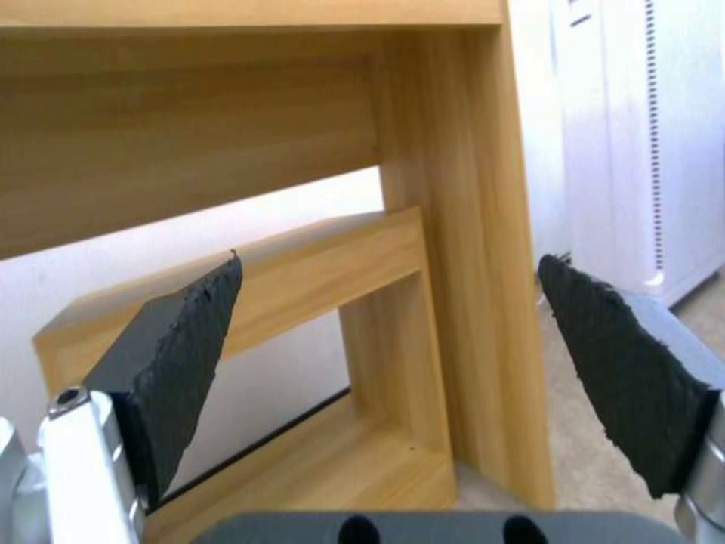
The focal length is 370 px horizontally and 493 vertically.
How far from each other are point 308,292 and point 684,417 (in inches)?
20.54

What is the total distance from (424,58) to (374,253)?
29.0cm

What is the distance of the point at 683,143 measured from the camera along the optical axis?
103.8 centimetres

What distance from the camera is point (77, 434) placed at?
64mm

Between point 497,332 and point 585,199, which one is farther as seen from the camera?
point 585,199

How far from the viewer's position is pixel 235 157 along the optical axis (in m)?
0.671

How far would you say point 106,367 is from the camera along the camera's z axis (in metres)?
0.079

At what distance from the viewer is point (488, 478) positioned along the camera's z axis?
2.600 feet

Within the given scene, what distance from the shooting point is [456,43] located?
609mm

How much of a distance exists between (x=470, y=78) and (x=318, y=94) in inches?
12.02

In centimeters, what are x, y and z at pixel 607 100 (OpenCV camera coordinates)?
(70.7, -36.1, 105.7)

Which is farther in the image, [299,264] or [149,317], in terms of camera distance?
[299,264]

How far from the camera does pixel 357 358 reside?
3.126 feet

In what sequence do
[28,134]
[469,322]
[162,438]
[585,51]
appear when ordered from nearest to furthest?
[162,438] → [28,134] → [469,322] → [585,51]

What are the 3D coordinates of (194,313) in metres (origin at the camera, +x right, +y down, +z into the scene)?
(-0.044, 0.009, 0.094)

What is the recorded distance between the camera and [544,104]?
62.70 inches

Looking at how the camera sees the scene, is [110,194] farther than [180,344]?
Yes

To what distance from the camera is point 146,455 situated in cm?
7.5

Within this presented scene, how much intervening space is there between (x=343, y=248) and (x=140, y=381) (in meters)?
0.526

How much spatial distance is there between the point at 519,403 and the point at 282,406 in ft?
2.362

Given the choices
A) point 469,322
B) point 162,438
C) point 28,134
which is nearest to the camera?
point 162,438

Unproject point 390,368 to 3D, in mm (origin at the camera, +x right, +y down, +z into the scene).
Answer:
(60, 173, 832)

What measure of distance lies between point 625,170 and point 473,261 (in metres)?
0.702
